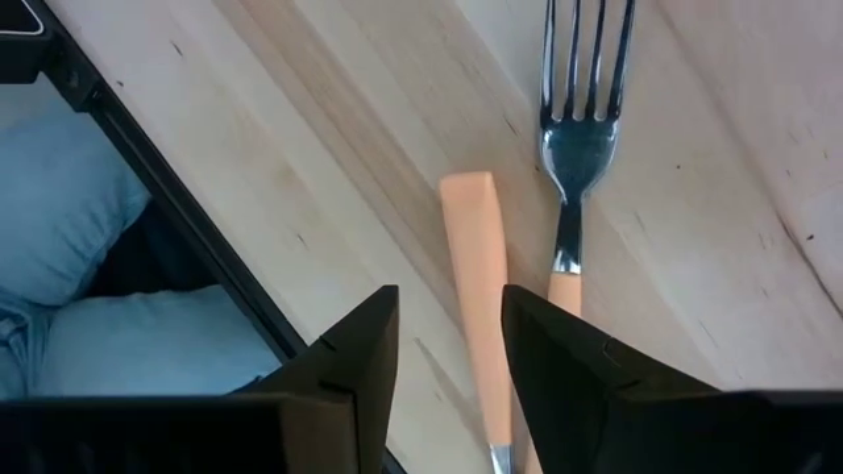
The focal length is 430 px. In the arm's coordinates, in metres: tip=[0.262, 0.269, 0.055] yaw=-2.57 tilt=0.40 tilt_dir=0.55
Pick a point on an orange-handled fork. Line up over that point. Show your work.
Orange-handled fork: pixel (568, 198)
Where the gripper would land: (504, 246)
Offset right in the image ~ 0.019 m
Offset up in the image ~ 0.019 m
Image right, in the arm's axes = (cos(yaw), sin(yaw)) = (cos(-2.57), sin(-2.57)) = (-0.841, -0.541)
Image up, in the arm's axes = (-sin(yaw), cos(yaw)) = (0.541, -0.841)
Move = offset right * image right + offset up * image up = 0.019 * (-0.841, -0.541) + 0.019 * (0.541, -0.841) = (-0.006, -0.026) m
Target = tip + move = (0.262, 0.269) + (-0.006, -0.026) = (0.256, 0.243) m
Length of the move = sqrt((-0.006)**2 + (-0.026)**2) = 0.027 m
Lined up before the move (within 0.02 m)? 0.027 >= 0.02, so no
